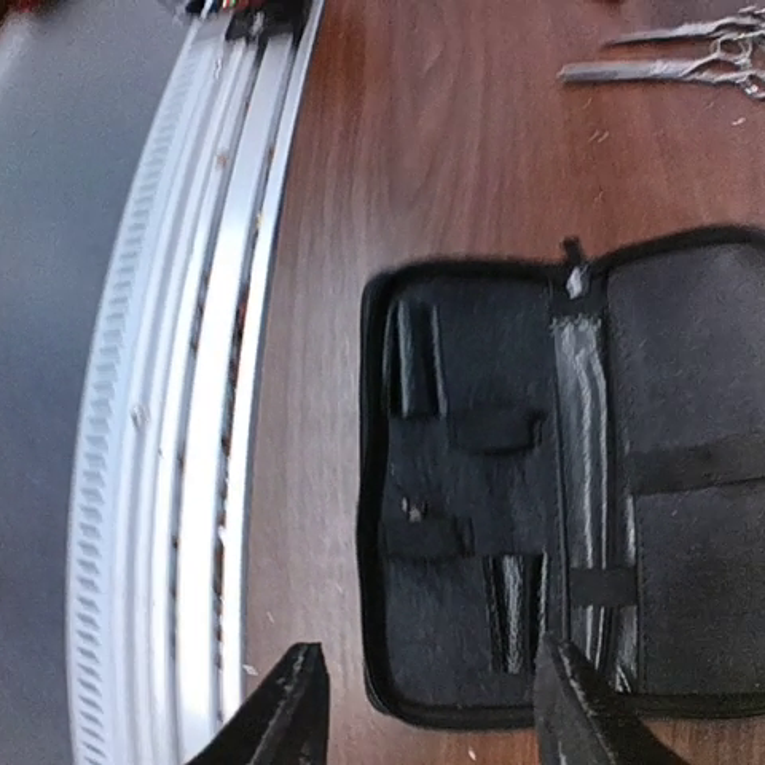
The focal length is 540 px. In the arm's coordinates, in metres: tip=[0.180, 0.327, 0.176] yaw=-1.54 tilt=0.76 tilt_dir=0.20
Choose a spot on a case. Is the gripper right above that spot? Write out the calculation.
Case: pixel (593, 470)
Where the gripper would land: (483, 606)
Gap right in the image ≈ 0.052 m
Gap up in the image ≈ 0.057 m
Image right, in the arm's axes = (cos(yaw), sin(yaw)) = (cos(-1.54), sin(-1.54)) = (0.031, -1.000)
Image up, in the arm's axes = (-sin(yaw), cos(yaw)) = (1.000, 0.031)
Move = gap right · image right + gap up · image up = 0.052 · (0.031, -1.000) + 0.057 · (1.000, 0.031) = (0.059, -0.050) m
Goal = tip + move = (0.180, 0.327) + (0.059, -0.050) = (0.239, 0.277) m
Length of the move = √(0.059² + (-0.050)²) = 0.077 m
Lined up (within 0.02 m)? 0.077 ≥ 0.02, so no
